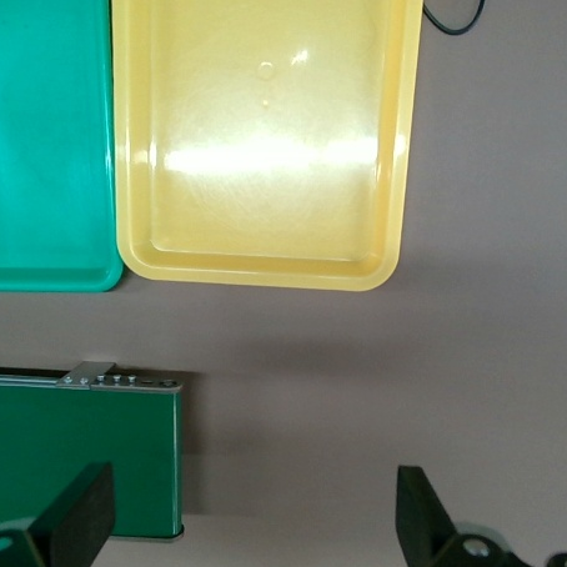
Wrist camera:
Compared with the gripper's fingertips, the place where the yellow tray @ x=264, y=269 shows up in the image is higher.
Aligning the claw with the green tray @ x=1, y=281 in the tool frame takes 26.8 cm to the left and 4.4 cm up.
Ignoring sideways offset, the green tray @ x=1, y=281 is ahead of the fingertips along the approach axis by 31.2 cm.
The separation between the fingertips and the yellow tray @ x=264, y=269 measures 31.4 cm.
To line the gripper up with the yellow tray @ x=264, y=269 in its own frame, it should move 1.3 cm to the left and 5.6 cm up.
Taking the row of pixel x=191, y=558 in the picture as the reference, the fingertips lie above it.
